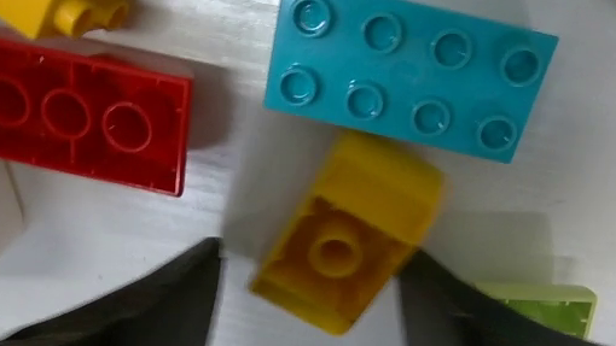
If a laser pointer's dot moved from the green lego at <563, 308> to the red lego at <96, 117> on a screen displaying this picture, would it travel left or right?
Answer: left
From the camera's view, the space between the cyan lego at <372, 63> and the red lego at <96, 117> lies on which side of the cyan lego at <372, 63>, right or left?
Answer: left
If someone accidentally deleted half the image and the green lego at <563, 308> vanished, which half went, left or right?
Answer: right
